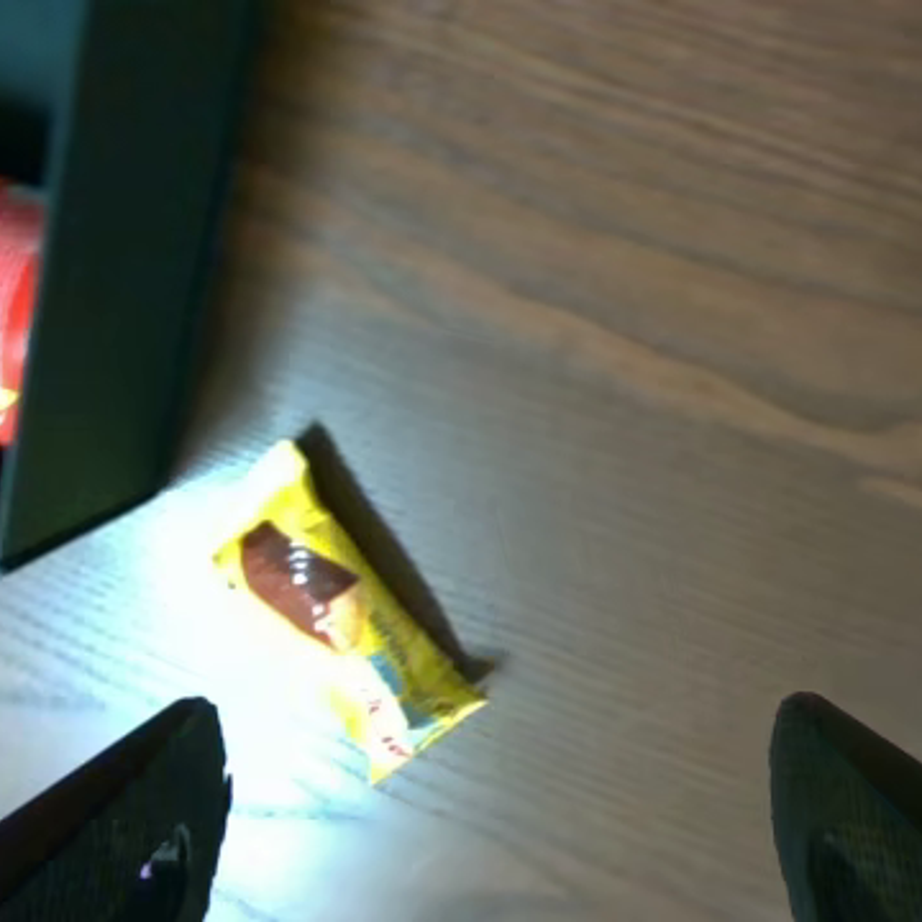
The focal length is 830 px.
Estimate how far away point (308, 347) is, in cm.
27.6
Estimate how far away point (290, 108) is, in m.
0.260
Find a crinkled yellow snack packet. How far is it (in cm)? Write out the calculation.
Pixel: (293, 564)
Edge pixels: (240, 490), (428, 743)
Apparent size = √((428 − 240)² + (743 − 490)²) = 315 px
Actual size ≈ 10.5 cm
Depth = focal length × actual size ÷ apparent size = 830 × 10.5 ÷ 315 = 27.7 cm
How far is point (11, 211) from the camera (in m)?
0.220
